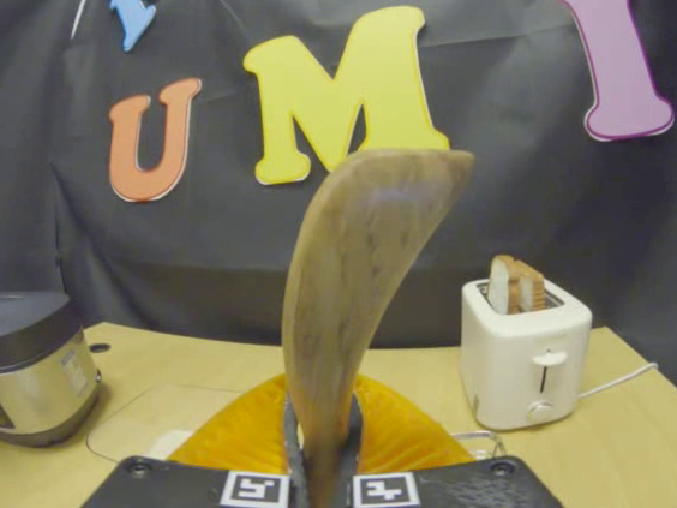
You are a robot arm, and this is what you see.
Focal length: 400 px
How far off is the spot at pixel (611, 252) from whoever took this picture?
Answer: Somewhere near 490 millimetres.
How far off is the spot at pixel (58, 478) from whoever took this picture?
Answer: Depth: 275 millimetres.
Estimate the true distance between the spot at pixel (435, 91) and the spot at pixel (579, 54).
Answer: Looks like 236 millimetres.
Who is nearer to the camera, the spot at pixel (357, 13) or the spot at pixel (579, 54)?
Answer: Should be the spot at pixel (579, 54).
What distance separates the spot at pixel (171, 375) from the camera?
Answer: Maybe 583 millimetres.
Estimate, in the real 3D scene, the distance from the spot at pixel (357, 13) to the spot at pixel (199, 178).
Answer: It comes to 465 millimetres.
